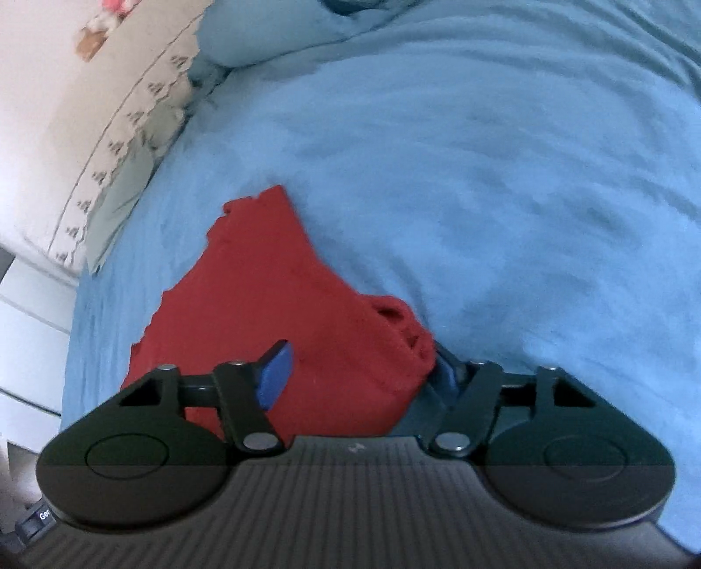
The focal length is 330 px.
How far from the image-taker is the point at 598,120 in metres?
0.126

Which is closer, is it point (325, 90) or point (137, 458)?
point (137, 458)

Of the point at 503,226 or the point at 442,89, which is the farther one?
the point at 442,89

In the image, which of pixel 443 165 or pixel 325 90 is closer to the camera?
pixel 443 165

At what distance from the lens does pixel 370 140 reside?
0.234m

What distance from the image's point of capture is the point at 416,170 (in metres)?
0.192

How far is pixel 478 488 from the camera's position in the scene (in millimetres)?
44

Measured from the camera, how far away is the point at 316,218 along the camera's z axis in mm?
230

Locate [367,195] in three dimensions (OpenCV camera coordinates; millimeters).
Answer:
(8, -58, 208)

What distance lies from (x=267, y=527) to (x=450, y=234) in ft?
0.489

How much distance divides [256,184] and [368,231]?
185mm

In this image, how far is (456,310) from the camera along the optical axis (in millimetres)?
140

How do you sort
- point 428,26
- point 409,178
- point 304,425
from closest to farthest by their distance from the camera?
point 304,425
point 409,178
point 428,26

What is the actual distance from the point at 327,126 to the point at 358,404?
0.255m

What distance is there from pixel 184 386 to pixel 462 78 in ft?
0.854

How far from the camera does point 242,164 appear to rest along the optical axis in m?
0.377

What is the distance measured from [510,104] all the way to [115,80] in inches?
59.01

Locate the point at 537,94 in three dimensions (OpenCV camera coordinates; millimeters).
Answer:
(117, -122, 158)

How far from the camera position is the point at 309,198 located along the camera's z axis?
24.7 cm

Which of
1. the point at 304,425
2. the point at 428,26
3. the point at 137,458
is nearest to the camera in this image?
the point at 137,458

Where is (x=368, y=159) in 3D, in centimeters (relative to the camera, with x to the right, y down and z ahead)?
(1.0, -9.1, 22.5)

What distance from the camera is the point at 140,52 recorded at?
0.863 metres

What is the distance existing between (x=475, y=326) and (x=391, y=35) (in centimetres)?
32.6
